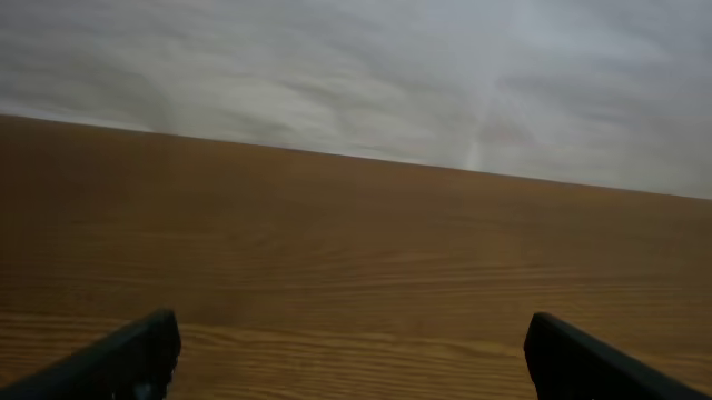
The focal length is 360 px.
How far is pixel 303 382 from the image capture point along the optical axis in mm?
264

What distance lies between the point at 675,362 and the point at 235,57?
0.646 meters

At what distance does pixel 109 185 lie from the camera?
456 millimetres

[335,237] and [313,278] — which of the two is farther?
[335,237]

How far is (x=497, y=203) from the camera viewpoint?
0.562m

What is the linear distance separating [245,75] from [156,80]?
0.141 m

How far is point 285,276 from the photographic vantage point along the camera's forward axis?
358 mm

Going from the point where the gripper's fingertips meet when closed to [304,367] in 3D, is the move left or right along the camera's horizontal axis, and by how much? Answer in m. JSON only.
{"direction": "left", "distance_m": 0.034}

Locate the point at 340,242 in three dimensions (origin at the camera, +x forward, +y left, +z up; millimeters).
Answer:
(420, 8, -49)

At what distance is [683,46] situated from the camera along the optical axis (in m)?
0.568

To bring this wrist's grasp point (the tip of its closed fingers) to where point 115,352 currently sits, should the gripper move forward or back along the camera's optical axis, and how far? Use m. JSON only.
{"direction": "back", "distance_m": 0.021}

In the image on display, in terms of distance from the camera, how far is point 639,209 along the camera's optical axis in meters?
0.622

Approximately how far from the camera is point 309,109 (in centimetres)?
60.0

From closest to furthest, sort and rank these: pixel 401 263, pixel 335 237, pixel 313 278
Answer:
pixel 313 278 < pixel 401 263 < pixel 335 237

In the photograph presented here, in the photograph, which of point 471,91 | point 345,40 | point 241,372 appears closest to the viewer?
point 241,372

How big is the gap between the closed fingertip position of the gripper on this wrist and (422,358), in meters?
0.231

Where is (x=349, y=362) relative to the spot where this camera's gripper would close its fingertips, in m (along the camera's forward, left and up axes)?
(0.187, -0.001, -0.092)

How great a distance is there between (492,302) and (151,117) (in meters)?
0.580

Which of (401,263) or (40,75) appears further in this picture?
(40,75)

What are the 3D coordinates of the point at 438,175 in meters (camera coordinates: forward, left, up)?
(0.625, -0.158, 0.045)

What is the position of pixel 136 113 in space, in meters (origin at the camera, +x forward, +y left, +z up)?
(0.592, 0.350, 0.144)

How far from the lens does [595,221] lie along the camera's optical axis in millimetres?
560

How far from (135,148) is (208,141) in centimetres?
11.0

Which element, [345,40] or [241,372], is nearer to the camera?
[241,372]

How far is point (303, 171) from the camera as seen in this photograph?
56.4cm

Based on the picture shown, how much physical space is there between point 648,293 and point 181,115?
698 millimetres

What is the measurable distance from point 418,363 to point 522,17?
1.719 feet
